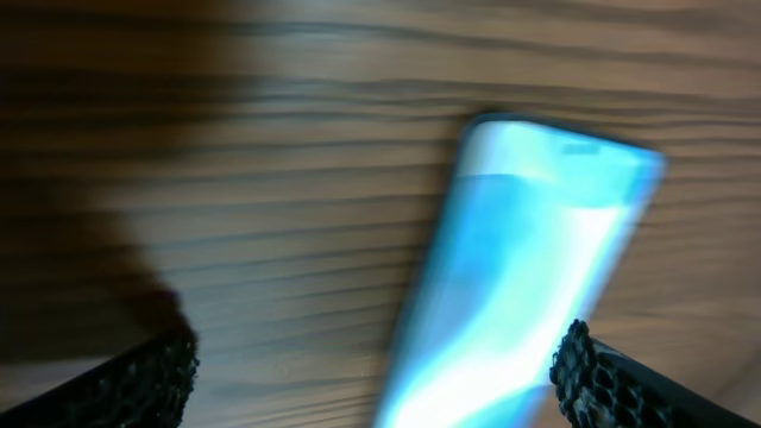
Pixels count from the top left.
From the tips of the fingers, how far forward along the approach axis is the phone? Report lengths in centimeters. Digits only. 3.8
Hey, is the hand aimed at the phone to within about 3cm? Answer yes or no. no
